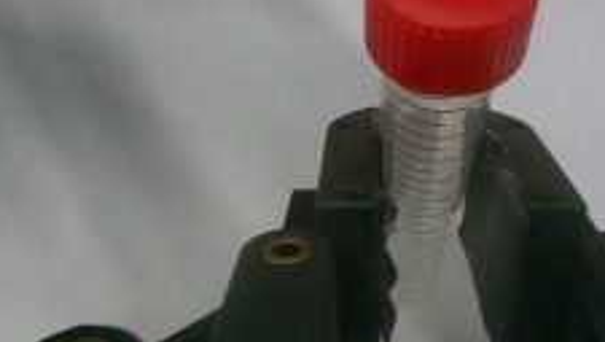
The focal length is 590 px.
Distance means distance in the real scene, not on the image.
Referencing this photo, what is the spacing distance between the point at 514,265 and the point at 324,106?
0.176 meters

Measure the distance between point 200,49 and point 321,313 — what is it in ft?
0.733

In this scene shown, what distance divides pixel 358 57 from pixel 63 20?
14.1cm

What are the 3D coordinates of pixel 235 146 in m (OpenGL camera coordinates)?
(-0.026, 0.010, -0.238)

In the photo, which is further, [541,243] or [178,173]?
[178,173]

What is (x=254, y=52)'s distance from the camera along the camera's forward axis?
0.869 feet

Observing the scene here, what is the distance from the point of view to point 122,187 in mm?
232

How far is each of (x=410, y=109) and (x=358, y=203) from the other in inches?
0.54

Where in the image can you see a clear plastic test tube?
(431, 197)

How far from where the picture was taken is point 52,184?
0.768ft

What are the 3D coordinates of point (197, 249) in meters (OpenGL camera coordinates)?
(-0.036, -0.027, -0.215)

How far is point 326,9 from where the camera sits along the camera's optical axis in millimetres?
277

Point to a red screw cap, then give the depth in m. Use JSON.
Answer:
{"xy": [453, 4], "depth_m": 0.052}

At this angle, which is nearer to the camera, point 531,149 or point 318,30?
point 531,149

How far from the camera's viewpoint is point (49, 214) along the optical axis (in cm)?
22.7

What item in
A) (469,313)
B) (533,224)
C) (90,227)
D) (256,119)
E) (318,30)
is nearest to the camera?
(533,224)

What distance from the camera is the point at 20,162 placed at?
0.240 metres

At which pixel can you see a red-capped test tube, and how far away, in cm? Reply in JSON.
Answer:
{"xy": [442, 114], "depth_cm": 7.0}

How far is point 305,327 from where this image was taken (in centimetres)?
6.0

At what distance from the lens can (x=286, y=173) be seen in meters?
0.229
